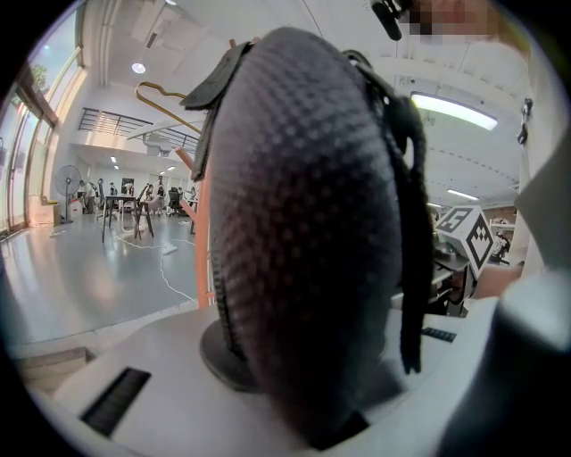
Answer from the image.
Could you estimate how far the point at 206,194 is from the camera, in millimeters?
Approx. 298 mm
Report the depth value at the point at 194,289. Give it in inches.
Approx. 39.7 in
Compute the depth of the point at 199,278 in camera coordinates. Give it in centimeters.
Approx. 32.0 cm
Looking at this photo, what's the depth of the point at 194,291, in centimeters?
Approx. 98.2 cm
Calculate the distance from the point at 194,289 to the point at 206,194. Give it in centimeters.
Approx. 115.7 cm
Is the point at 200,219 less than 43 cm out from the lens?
Yes
